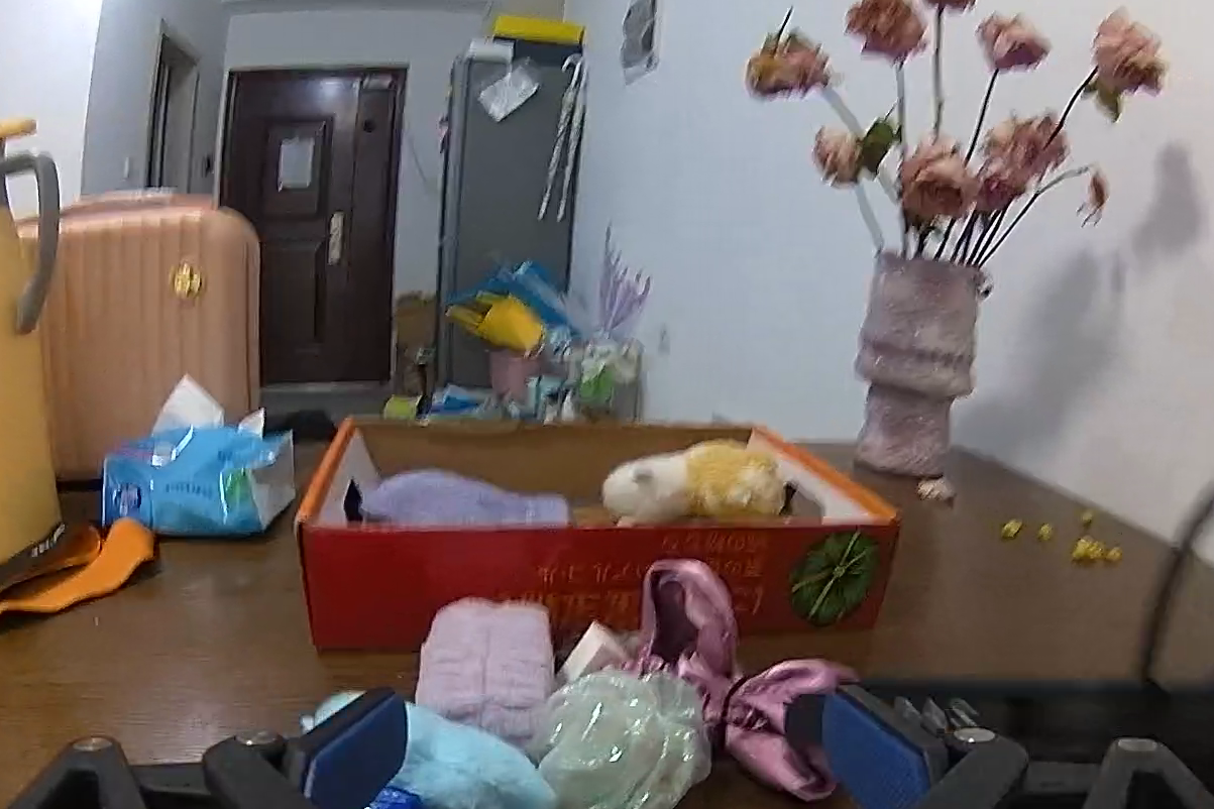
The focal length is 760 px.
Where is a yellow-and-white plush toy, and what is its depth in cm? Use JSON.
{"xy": [693, 485], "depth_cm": 54.9}
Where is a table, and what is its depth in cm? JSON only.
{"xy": [118, 707], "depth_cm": 29.0}
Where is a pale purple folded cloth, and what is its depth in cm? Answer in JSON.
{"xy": [486, 667], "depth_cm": 29.4}
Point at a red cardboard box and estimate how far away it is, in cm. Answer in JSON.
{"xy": [597, 581], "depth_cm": 38.0}
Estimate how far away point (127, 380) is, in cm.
52.5
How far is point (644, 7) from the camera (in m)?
2.068
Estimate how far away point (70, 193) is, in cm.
198.5
